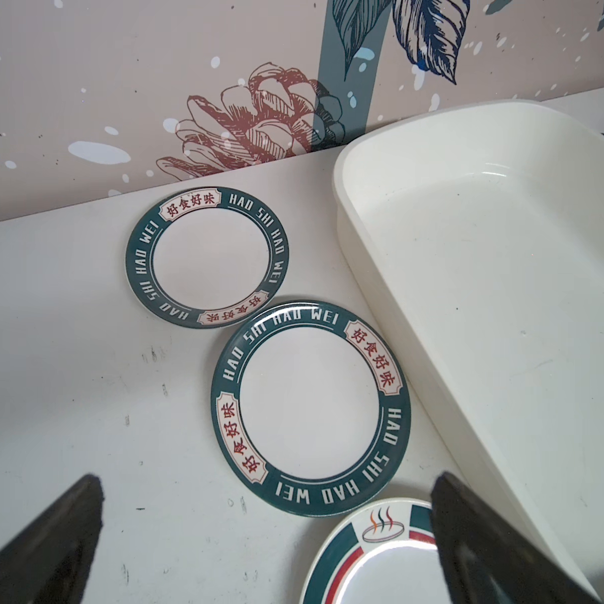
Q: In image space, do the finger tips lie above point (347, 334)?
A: No.
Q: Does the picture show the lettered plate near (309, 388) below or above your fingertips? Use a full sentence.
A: The lettered plate near (309, 388) appears above the fingertips in the picture.
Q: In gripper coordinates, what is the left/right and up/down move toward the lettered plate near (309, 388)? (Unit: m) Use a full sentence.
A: In the gripper frame, pointing the fingers straight at the lettered plate near (309, 388) calls for a shift of 0.042 m to the right and 0.131 m down.
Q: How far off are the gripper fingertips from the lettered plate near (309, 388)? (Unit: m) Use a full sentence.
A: The distance separating the lettered plate near (309, 388) from the fingertips is 0.233 m.
